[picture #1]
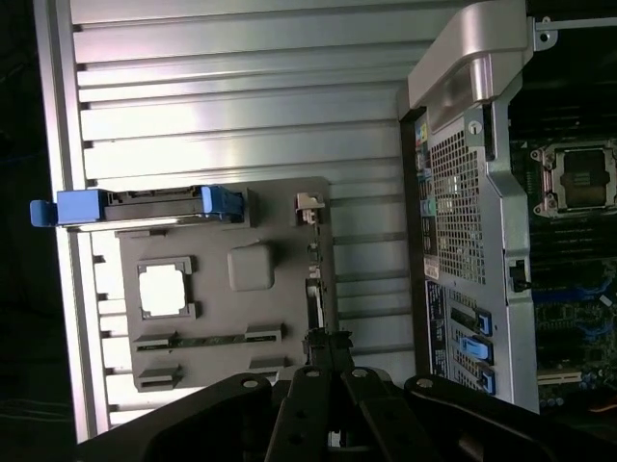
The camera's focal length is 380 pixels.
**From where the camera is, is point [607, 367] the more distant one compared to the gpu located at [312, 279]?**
yes

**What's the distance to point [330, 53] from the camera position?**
391 mm

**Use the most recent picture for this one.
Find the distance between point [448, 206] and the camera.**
314 mm

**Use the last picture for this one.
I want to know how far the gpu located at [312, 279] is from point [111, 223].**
163 mm

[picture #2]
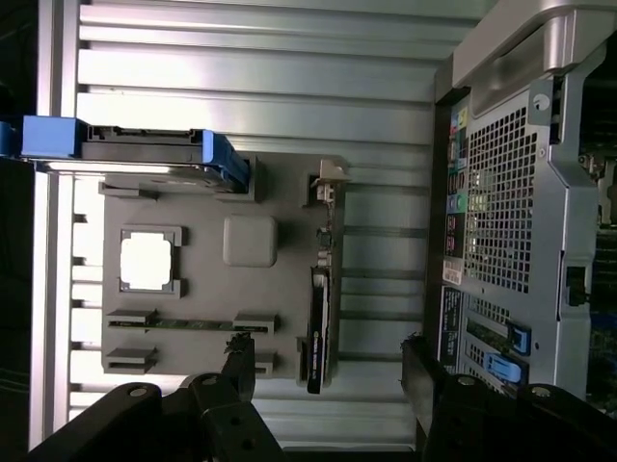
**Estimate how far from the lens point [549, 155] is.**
202 mm

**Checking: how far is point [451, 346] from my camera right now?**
343 mm

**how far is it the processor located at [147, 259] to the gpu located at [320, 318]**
165 mm

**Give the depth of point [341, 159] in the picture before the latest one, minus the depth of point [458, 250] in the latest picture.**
84 mm

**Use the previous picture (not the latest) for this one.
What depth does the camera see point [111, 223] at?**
242 mm

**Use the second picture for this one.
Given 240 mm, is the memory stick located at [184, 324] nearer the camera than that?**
no

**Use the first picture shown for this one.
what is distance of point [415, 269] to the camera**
386 mm

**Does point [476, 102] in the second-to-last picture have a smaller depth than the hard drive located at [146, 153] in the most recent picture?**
no

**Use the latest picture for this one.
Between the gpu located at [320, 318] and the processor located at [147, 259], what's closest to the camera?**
the gpu

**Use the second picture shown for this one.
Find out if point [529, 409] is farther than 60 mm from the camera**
yes

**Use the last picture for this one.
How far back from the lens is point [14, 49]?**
1183 mm

